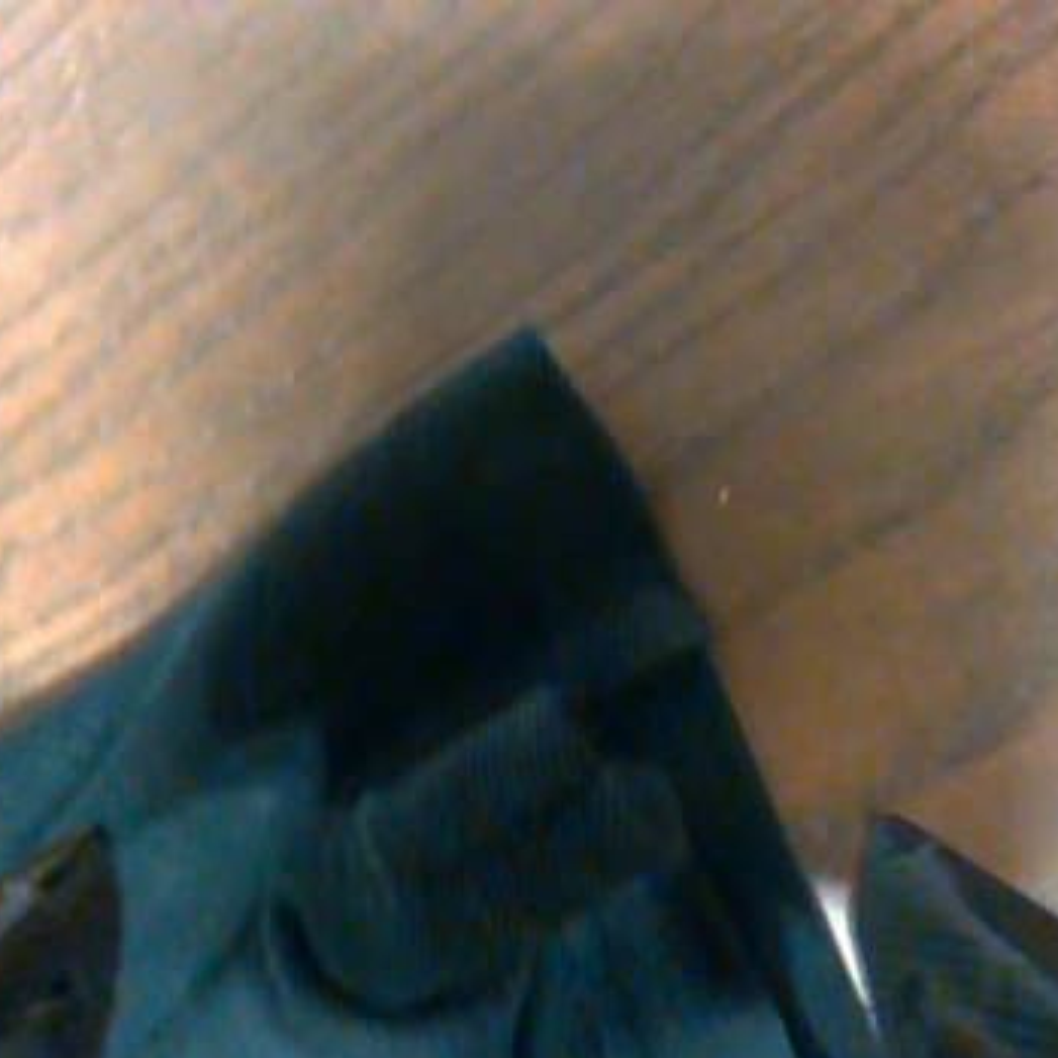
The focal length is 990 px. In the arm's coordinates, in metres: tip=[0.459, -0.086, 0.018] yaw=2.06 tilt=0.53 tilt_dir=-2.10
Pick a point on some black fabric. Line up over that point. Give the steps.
Black fabric: pixel (404, 756)
Going straight down, the gripper lands at: (532, 841)
Error right in the image ≈ -0.016 m
Error up in the image ≈ 0.008 m
Image right, in the arm's axes = (cos(yaw), sin(yaw)) = (cos(2.06), sin(2.06)) = (-0.470, 0.883)
Image up, in the arm's axes = (-sin(yaw), cos(yaw)) = (-0.883, -0.470)
Move = error right × image right + error up × image up = -0.016 × (-0.470, 0.883) + 0.008 × (-0.883, -0.470) = (0.000, -0.018) m
Goal = tip + move = (0.459, -0.086) + (0.000, -0.018) = (0.459, -0.104) m
Length of the move = √(0.000² + (-0.018)²) = 0.018 m
Already lined up (within 0.02 m)? 0.018 < 0.02, so yes
